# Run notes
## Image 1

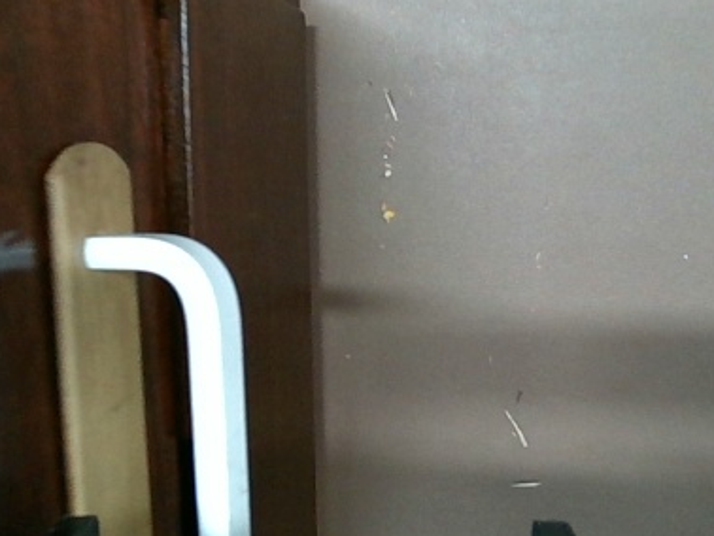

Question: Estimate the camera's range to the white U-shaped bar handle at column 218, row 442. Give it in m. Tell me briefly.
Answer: The depth is 0.159 m.

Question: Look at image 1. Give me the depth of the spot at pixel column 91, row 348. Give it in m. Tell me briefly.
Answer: Depth: 0.162 m.

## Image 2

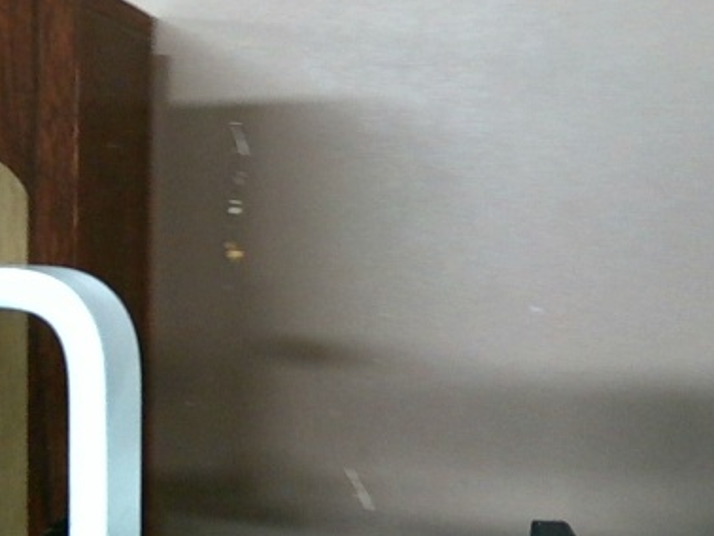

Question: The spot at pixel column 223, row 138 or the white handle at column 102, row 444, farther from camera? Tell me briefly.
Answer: Probably the spot at pixel column 223, row 138.

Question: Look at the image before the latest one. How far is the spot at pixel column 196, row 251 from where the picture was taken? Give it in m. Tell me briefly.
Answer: Approximately 0.162 m.

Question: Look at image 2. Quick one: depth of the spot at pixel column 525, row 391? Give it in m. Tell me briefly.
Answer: Looks like 0.261 m.

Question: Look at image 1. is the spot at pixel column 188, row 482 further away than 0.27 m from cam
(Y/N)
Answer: N.

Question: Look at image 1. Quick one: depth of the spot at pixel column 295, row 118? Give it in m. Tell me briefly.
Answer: Depth: 0.286 m.

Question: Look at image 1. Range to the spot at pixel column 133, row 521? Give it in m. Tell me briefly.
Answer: Its depth is about 0.177 m.

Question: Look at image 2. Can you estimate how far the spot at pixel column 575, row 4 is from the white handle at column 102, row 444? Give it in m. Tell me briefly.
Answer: My estimate is 0.208 m.

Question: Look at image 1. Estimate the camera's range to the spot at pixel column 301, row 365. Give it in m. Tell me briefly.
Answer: Looks like 0.300 m.

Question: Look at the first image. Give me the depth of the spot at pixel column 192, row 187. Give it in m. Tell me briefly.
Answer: It's 0.201 m away.

